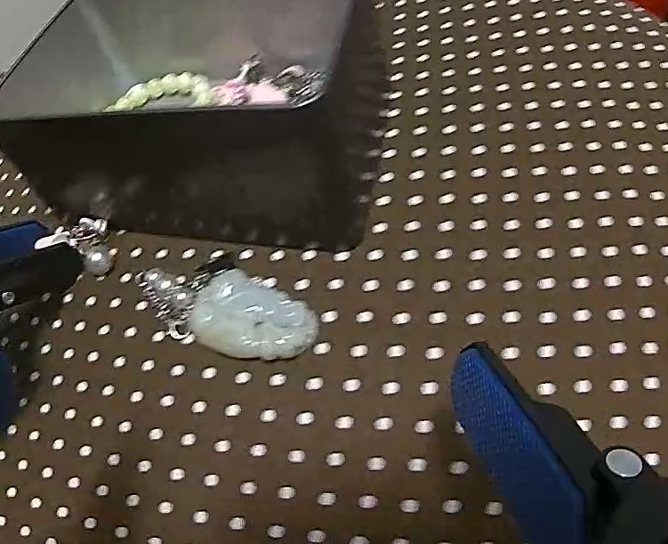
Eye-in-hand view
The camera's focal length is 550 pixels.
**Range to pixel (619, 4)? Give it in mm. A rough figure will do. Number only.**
234

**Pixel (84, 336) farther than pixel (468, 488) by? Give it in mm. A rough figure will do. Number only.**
48

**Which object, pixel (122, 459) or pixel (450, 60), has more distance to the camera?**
pixel (450, 60)

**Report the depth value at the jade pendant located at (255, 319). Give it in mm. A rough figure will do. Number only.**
177

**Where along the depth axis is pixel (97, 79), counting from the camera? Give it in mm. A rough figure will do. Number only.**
237

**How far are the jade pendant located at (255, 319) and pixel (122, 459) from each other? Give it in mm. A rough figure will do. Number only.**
65

